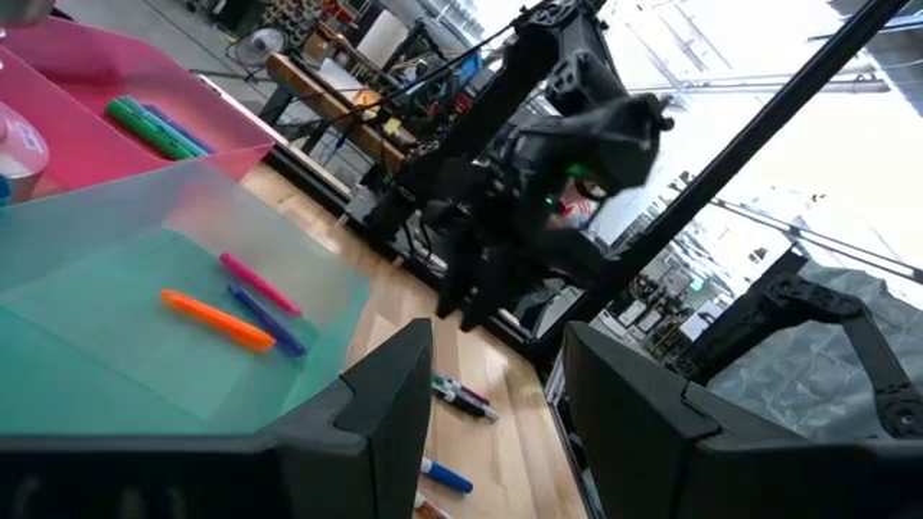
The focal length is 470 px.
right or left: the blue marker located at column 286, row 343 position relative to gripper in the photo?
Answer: Left
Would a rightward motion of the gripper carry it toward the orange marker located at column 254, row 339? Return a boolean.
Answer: False
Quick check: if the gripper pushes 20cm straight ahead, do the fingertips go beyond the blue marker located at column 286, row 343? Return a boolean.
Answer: False
